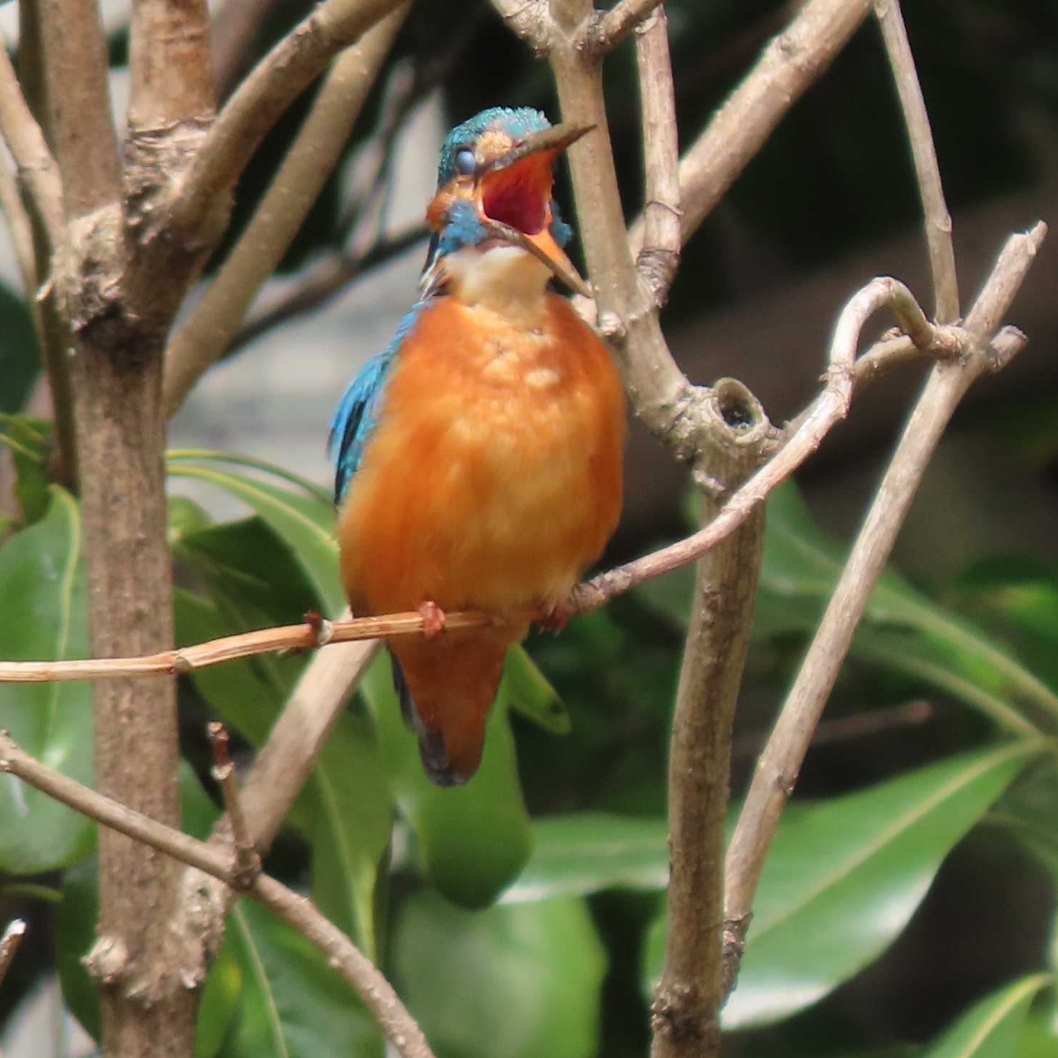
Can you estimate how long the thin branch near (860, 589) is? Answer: 15.0 cm
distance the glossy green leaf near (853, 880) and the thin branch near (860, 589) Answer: 23.2 cm
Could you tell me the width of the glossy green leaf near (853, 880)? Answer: 4.4 cm
